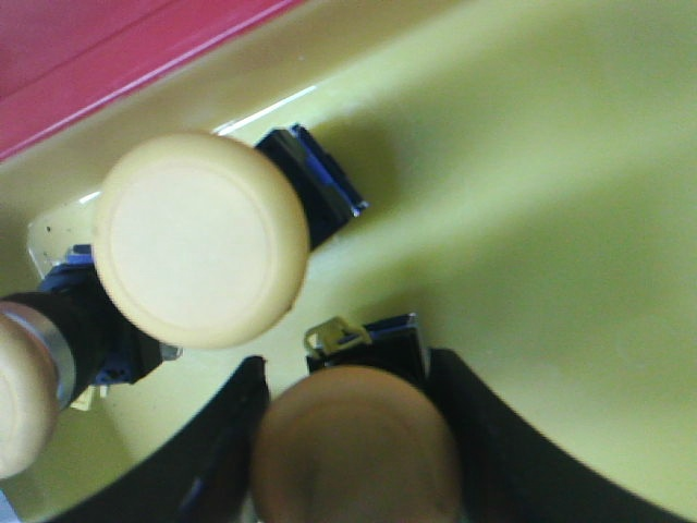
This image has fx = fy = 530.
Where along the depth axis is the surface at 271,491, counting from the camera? 8.4 centimetres
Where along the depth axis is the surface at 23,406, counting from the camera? 10.3 centimetres
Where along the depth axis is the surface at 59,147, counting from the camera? 14.7 centimetres
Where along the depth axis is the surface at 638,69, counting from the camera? 14.7 centimetres
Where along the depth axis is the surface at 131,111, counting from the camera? 14.2 centimetres
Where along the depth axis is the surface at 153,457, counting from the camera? 7.7 centimetres
